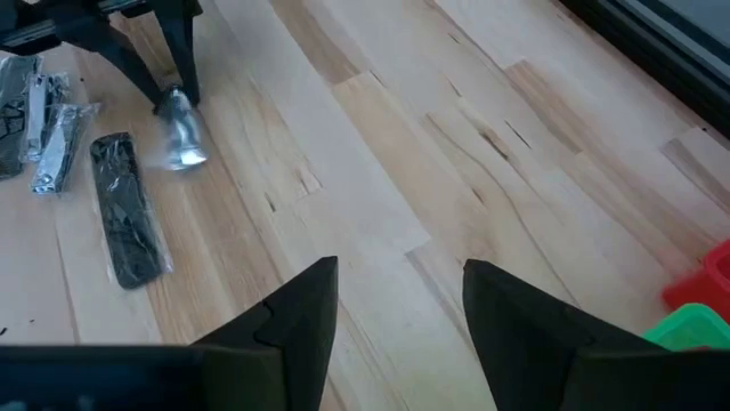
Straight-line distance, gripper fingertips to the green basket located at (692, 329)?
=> approx. 0.157 meters
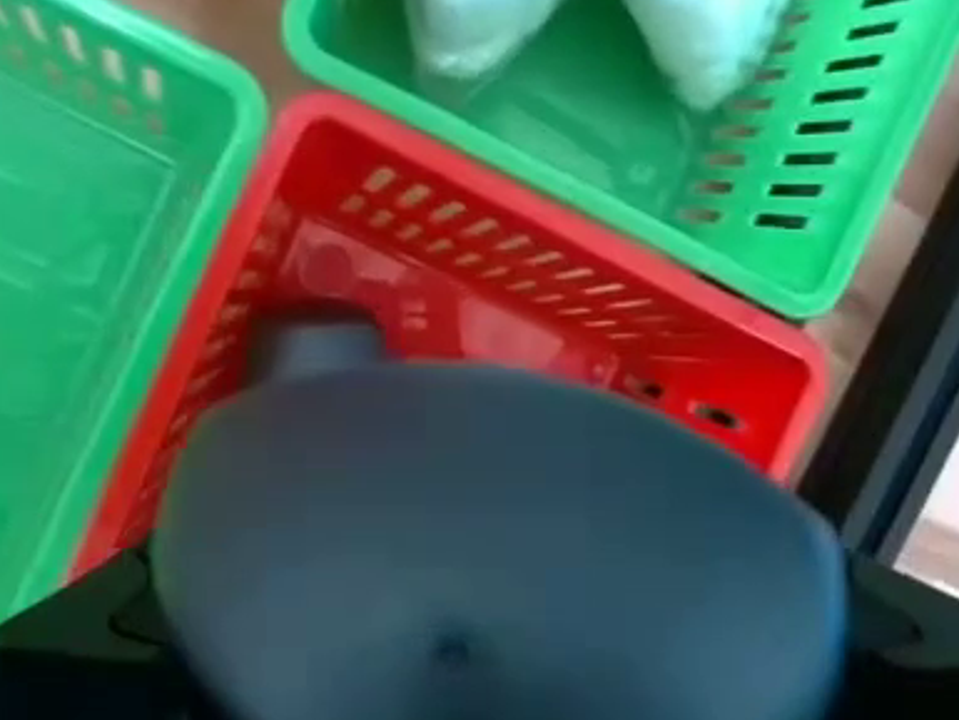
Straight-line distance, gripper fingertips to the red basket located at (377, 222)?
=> approx. 0.079 meters
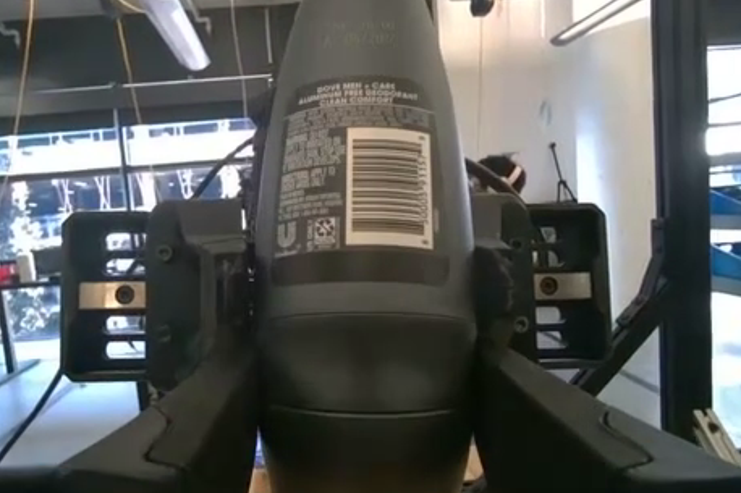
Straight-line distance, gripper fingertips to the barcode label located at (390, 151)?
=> approx. 0.043 meters
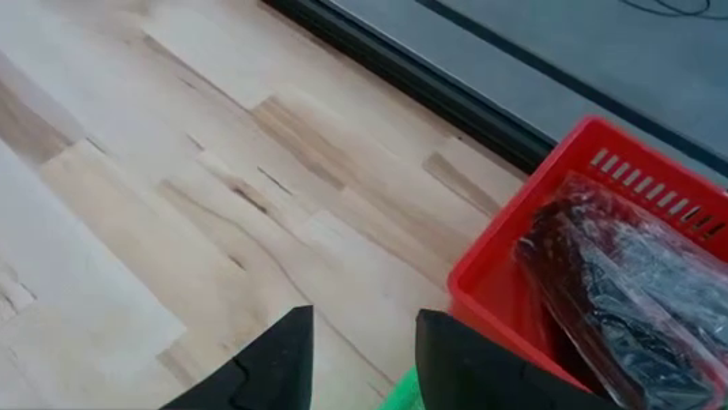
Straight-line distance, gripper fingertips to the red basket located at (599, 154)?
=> approx. 0.227 meters
